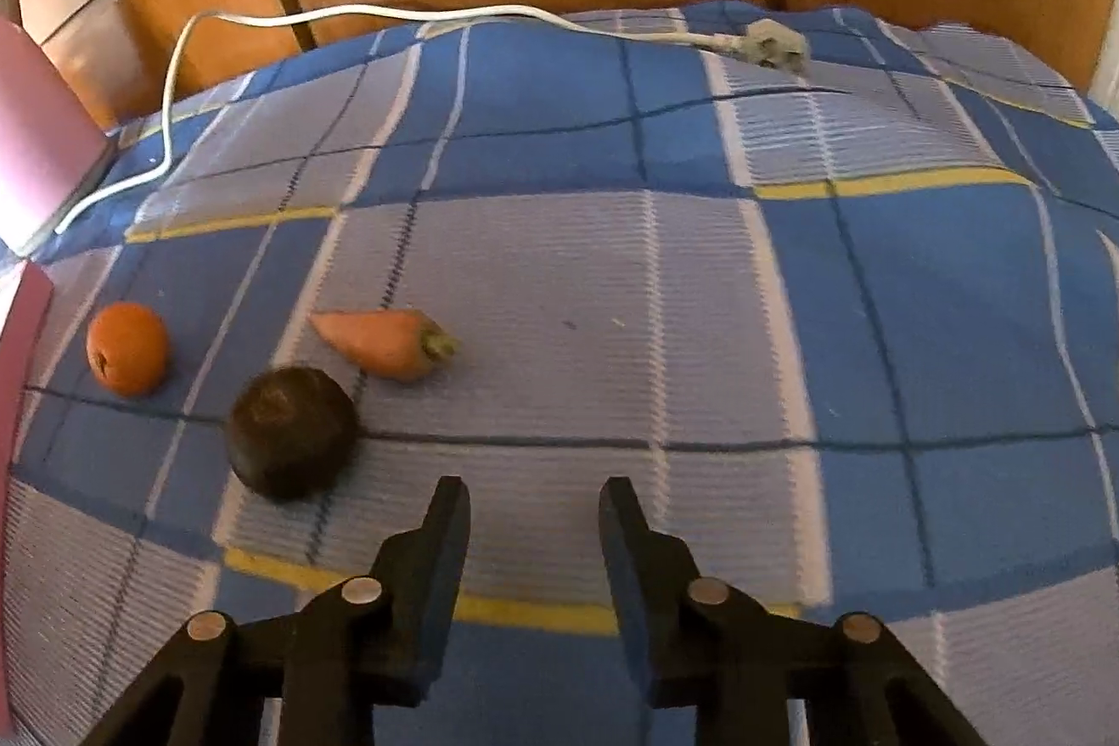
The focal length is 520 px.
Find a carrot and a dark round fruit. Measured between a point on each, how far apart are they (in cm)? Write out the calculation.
Carrot: pixel (388, 342), depth ≈ 15.4 cm
Dark round fruit: pixel (295, 435), depth ≈ 13.5 cm
Gap in the image plane ≈ 3.5 cm
Depth gap = 15.4 − 13.5 = 1.9 cm
Straight-line distance = √(gap in the image plane² + depth gap²) = √(3.5² + 1.9²) = 4.0 cm
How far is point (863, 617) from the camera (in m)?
0.065
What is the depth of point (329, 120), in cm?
27.6
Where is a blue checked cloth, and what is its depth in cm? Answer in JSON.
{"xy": [800, 312], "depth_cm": 15.5}
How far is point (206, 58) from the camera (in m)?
0.371
